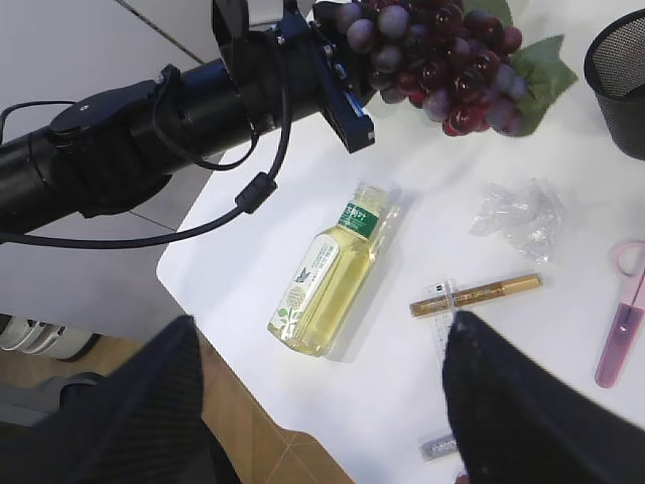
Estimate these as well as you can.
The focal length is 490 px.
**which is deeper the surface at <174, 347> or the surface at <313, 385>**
The surface at <313, 385>

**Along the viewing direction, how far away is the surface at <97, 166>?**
~33.4 centimetres

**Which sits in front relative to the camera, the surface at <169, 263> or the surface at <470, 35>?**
The surface at <470, 35>

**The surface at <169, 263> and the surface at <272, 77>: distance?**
~59.5 centimetres

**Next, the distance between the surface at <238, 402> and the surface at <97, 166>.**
~148.9 centimetres

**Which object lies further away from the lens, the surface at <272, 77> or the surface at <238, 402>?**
The surface at <238, 402>

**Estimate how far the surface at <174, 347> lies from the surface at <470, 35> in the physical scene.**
~27.2 centimetres

